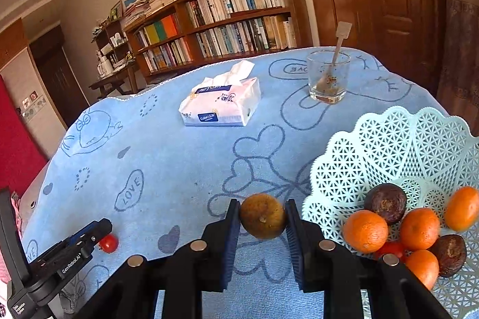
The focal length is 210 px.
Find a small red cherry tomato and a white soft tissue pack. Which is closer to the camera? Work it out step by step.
Small red cherry tomato: pixel (109, 243), depth ≈ 20.4 cm
White soft tissue pack: pixel (220, 104), depth ≈ 31.6 cm
Depths: 20.4 < 31.6
Closer to the camera: small red cherry tomato
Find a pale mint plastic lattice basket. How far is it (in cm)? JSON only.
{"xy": [417, 148], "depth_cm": 18.9}
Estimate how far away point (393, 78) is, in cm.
32.0
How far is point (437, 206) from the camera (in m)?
0.154
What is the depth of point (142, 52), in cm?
165.8
